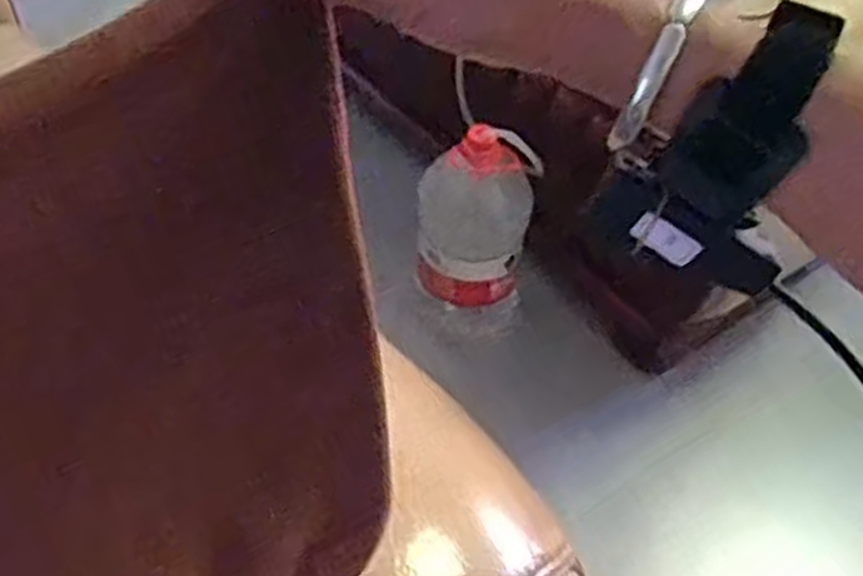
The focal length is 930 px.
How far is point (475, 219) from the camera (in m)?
1.310
